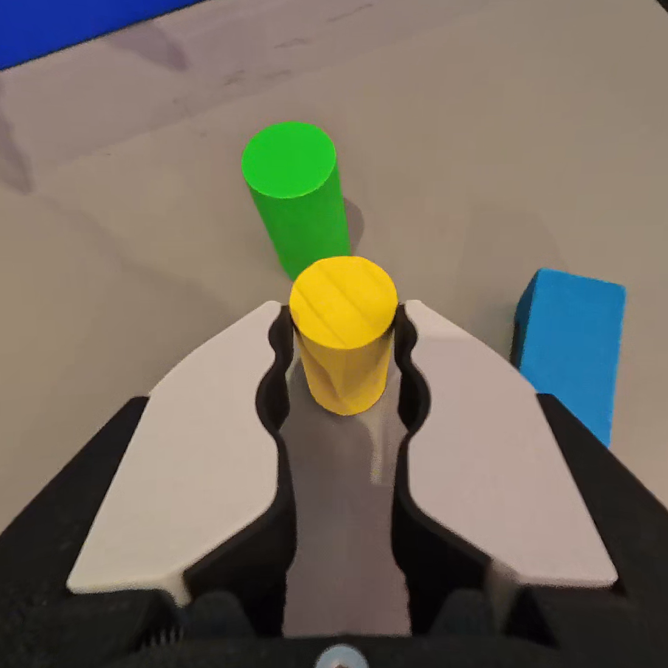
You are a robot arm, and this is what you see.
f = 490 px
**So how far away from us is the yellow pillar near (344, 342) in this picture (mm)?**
Approximately 130 mm.

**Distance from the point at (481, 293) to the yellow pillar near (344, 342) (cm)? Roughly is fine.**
Approximately 9 cm.

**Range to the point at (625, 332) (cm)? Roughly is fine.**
Approximately 19 cm.

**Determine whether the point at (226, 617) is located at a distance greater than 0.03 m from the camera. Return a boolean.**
True

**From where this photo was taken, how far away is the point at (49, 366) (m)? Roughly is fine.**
Approximately 0.21 m.

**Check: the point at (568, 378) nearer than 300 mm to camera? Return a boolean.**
True

